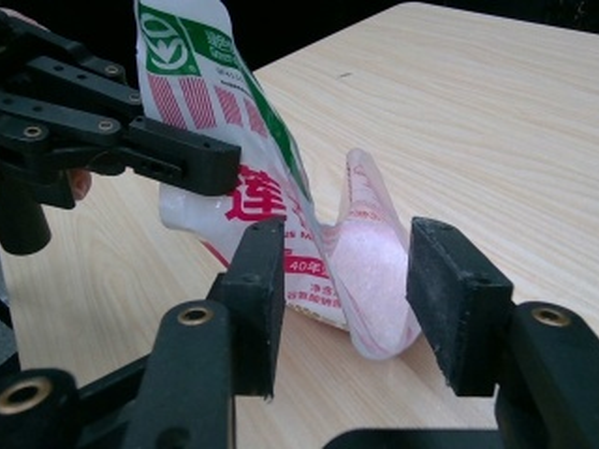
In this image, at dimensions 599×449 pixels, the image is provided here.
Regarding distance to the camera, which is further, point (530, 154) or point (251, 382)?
point (530, 154)

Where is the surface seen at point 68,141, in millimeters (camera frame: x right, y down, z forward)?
(-80, -29, 143)

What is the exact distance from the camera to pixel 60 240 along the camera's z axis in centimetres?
34.4

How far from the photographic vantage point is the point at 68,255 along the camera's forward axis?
1.077ft

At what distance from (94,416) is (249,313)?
0.029 metres

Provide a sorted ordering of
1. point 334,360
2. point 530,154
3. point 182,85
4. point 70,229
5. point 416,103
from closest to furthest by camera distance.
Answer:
point 182,85 → point 334,360 → point 530,154 → point 70,229 → point 416,103

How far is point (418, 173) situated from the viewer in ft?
1.043

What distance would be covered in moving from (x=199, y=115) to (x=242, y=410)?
151 millimetres

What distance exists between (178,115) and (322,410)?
15.5 centimetres

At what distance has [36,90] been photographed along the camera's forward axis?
0.166 m

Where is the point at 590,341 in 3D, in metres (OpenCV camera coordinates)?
(0.046, 0.019, 0.063)

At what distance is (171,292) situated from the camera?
0.916 feet

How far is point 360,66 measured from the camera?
1.537 feet

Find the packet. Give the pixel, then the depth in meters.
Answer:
(356, 272), 0.219 meters

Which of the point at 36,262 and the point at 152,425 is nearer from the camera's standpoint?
the point at 152,425

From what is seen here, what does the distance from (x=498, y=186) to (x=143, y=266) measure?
0.267 meters

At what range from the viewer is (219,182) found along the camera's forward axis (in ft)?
0.499

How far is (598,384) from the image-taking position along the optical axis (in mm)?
54
